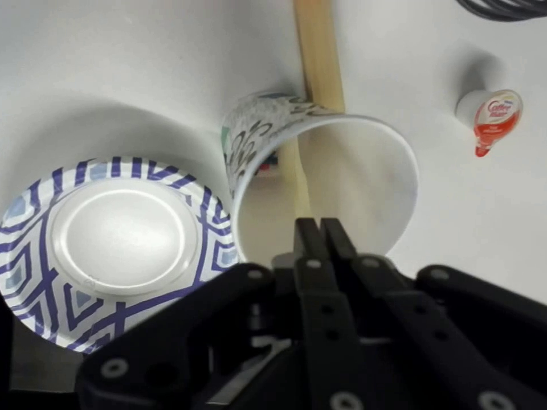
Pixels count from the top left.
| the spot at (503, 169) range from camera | 0.358 metres. |
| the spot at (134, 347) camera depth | 0.088 metres. |
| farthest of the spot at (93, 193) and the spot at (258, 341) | The spot at (93, 193). |
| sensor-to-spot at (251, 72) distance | 0.271 metres. |
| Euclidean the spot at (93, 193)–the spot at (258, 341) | 0.188 metres. |
